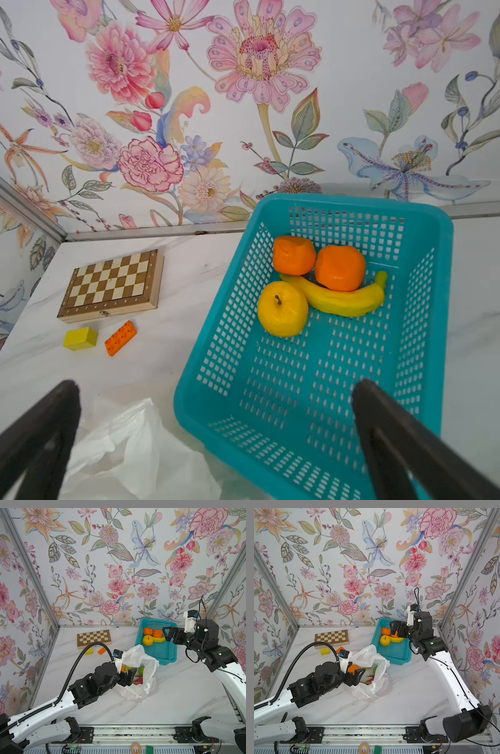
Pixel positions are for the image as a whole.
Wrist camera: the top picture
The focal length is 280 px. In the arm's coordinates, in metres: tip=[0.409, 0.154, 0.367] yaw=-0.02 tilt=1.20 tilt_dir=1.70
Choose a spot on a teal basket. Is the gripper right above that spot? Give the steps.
Teal basket: at (347, 201)
Going straight down, the gripper lands at: (313, 462)
Gap right in the picture ≈ 0.126 m
Gap up in the picture ≈ 0.283 m
Picture right, in the arm's axes = (cos(yaw), sin(yaw)) = (cos(-0.02), sin(-0.02)) = (1.000, -0.020)
Picture up, in the arm's axes = (-sin(yaw), cos(yaw)) = (0.020, 1.000)
Move = gap right * picture right + gap up * picture up = 0.126 * (1.000, -0.020) + 0.283 * (0.020, 1.000) = (0.132, 0.280) m
Goal = tip + move = (0.409, 0.154) + (0.132, 0.280) = (0.541, 0.434) m
Length of the move = sqrt(0.132^2 + 0.280^2) = 0.310 m
Lined up (within 0.02 m)? 0.310 >= 0.02, so no
